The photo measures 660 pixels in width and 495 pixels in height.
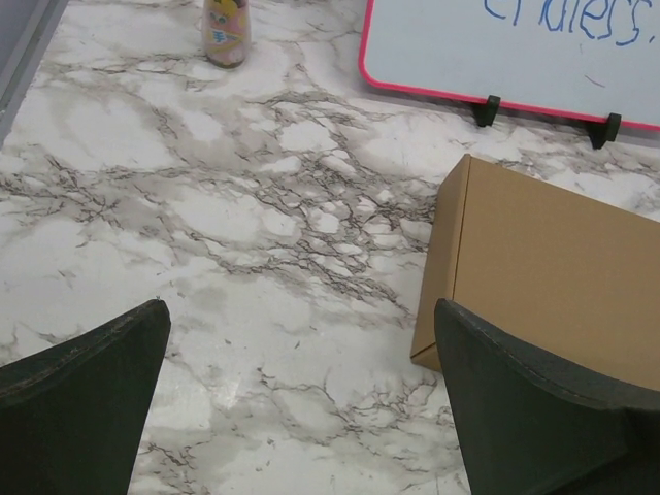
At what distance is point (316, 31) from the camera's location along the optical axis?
0.519 metres

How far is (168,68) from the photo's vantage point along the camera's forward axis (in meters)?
0.452

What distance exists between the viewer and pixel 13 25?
45.4 centimetres

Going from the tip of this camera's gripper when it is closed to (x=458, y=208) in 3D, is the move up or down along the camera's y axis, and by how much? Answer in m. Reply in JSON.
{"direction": "up", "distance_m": 0.053}

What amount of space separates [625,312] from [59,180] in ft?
1.598

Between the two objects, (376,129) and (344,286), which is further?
(376,129)

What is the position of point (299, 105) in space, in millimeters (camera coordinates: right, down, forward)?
(-32, -148, 467)

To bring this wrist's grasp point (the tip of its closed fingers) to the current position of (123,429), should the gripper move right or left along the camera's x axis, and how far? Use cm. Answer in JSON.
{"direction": "left", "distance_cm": 4.3}

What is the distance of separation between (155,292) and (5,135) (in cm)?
20.1

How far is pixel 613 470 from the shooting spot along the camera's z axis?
6.1 centimetres

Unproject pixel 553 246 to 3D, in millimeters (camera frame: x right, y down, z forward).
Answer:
(188, 0, 378)

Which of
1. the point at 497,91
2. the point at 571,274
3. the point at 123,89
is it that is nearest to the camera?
the point at 571,274

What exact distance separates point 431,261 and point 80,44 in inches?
15.96

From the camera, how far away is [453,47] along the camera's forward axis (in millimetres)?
465

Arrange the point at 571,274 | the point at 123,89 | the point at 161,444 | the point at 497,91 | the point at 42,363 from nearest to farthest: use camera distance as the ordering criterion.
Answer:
the point at 42,363 < the point at 161,444 < the point at 571,274 < the point at 123,89 < the point at 497,91

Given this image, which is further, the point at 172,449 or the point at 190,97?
the point at 190,97

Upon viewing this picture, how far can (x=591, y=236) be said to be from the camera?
15.46 inches

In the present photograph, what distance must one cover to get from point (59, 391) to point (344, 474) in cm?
28.8

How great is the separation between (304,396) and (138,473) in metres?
0.127

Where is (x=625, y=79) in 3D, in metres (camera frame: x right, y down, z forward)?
(0.327, -0.186, 0.499)

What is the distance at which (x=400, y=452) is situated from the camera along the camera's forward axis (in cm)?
34.3

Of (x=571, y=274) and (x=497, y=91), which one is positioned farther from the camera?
(x=497, y=91)

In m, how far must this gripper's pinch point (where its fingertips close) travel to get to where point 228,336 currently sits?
0.221

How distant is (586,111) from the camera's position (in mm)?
508

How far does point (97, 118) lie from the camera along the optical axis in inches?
16.15

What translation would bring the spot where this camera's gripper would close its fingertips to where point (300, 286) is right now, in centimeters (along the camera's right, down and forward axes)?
(-1.5, 1.3, 23.4)

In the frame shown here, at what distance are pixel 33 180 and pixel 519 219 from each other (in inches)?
16.34
